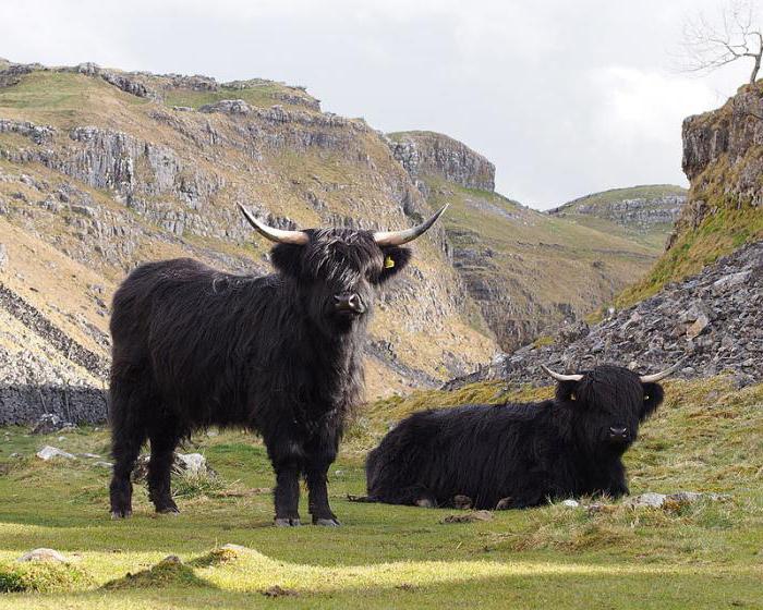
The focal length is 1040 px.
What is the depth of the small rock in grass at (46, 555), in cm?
664.5
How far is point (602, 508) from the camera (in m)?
9.539
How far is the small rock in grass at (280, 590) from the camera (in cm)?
627.7
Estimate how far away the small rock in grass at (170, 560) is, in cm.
663.7
